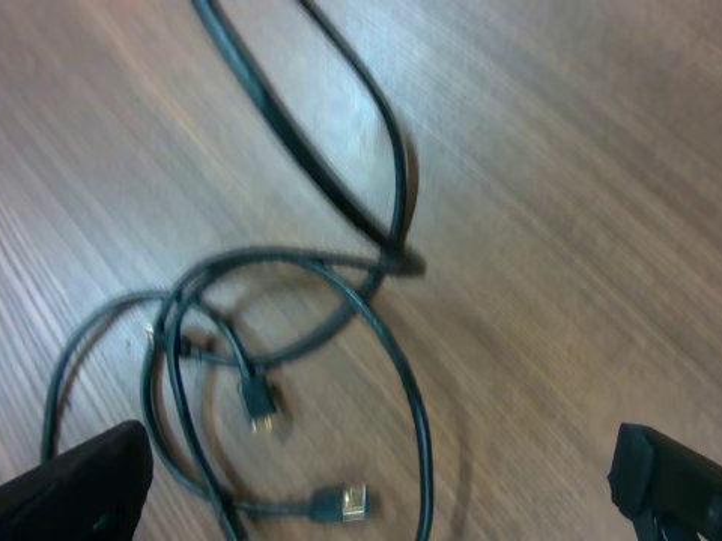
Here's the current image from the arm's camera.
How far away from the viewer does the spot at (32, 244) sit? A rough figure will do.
I'd estimate 0.32 meters.
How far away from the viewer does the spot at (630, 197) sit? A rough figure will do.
I'd estimate 0.21 meters.
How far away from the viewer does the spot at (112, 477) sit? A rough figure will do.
I'd estimate 0.08 meters.
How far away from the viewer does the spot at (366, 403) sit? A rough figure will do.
I'd estimate 0.24 meters.
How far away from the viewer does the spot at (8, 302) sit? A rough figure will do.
I'd estimate 0.32 meters.
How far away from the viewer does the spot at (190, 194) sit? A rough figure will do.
I'd estimate 0.28 meters.
